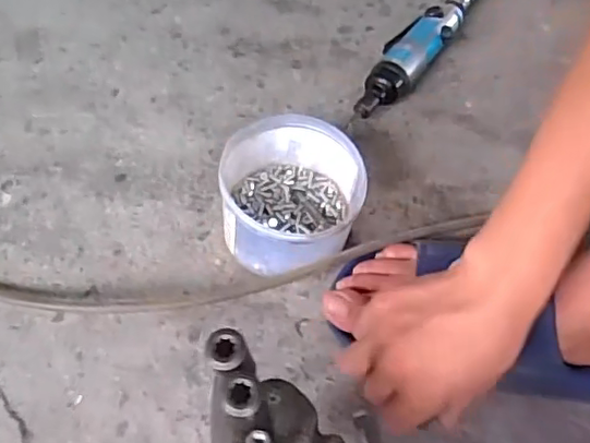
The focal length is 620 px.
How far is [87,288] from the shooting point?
1.704ft

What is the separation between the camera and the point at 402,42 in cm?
64.5

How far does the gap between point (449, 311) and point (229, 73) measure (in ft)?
1.210

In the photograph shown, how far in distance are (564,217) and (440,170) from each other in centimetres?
23.7

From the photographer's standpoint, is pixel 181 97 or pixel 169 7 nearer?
pixel 181 97

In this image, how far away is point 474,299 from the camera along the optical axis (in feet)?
1.308

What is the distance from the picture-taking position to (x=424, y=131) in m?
0.635

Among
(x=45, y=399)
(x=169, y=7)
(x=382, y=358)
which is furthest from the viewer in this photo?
(x=169, y=7)

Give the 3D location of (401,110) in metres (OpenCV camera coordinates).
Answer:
(0.108, -0.114, 0.642)

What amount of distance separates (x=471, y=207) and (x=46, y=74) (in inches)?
17.98

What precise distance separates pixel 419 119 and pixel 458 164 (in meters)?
0.062

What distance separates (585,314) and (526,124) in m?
0.274

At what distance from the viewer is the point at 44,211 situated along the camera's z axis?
0.553 metres

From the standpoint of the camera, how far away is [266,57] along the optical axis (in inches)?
26.27

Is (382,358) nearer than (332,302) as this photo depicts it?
Yes

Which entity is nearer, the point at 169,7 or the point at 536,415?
the point at 536,415

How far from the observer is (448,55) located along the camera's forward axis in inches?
26.87

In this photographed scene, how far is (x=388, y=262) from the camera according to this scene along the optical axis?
519mm

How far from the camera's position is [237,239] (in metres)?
0.535

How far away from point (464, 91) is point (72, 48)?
0.426m

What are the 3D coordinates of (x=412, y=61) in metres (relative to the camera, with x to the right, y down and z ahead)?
(0.118, -0.161, 0.631)

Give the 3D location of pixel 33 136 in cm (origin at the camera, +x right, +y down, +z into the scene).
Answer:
(-26.2, -8.5, 59.8)

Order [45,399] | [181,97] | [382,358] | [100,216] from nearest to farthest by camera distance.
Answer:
[382,358] < [45,399] < [100,216] < [181,97]
